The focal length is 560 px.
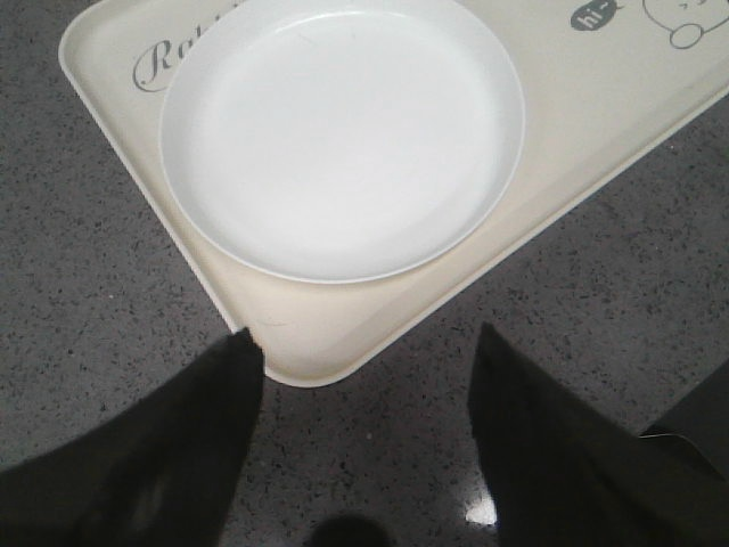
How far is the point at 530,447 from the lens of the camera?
0.297ft

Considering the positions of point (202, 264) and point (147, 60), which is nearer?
point (202, 264)

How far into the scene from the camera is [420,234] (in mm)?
275

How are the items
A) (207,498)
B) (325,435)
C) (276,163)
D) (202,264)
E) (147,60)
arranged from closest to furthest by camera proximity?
(207,498)
(325,435)
(202,264)
(276,163)
(147,60)

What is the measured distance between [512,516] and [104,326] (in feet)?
0.75

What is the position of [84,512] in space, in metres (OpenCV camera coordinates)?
(-0.030, 0.029, 0.061)

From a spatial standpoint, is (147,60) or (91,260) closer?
(91,260)

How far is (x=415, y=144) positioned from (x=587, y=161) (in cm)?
8.8

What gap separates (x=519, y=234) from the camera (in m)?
0.27

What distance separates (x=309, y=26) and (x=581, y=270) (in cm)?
20.5

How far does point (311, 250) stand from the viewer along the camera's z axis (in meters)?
0.28

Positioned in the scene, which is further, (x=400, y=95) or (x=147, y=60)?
(x=147, y=60)

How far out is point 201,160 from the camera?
11.60 inches

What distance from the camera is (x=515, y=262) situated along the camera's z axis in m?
0.27

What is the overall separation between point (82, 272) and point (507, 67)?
242mm

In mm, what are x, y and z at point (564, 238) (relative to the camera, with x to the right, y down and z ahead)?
(97, -5, 272)

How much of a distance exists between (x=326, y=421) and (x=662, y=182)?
0.20m

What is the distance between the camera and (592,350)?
0.25 metres

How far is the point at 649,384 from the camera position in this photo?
24.4 centimetres

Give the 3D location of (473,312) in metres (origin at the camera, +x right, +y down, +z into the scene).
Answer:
(0.050, 0.030, 0.261)

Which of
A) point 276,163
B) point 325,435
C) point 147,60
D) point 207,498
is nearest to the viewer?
point 207,498

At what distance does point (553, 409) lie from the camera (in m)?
0.09

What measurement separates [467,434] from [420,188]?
0.12 m
